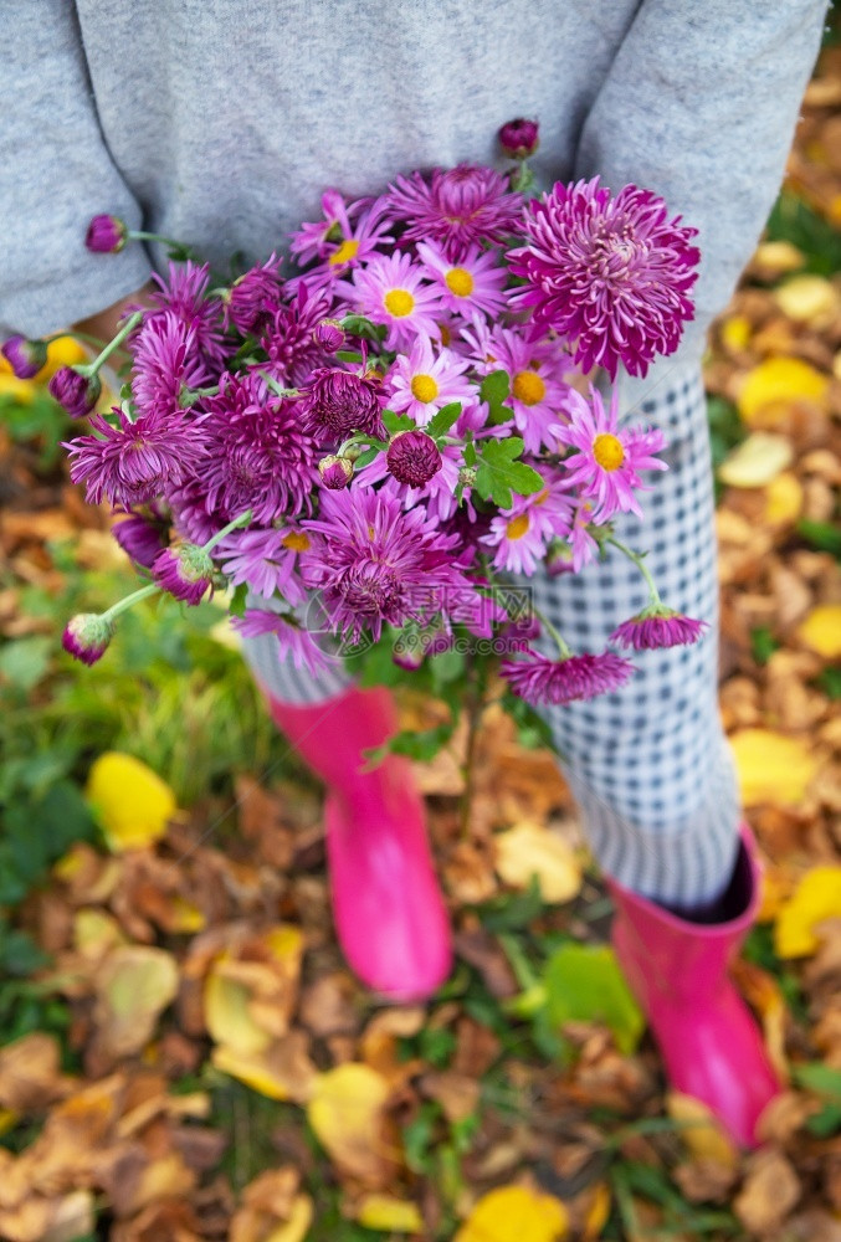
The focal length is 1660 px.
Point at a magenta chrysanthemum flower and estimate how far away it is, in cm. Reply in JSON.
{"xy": [606, 273], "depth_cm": 62.2}
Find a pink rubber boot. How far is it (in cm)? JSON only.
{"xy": [373, 846], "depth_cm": 100.4}
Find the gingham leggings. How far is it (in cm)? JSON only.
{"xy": [670, 694], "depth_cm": 78.8}
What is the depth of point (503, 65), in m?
0.68
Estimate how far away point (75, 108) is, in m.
0.68
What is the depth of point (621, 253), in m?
0.62
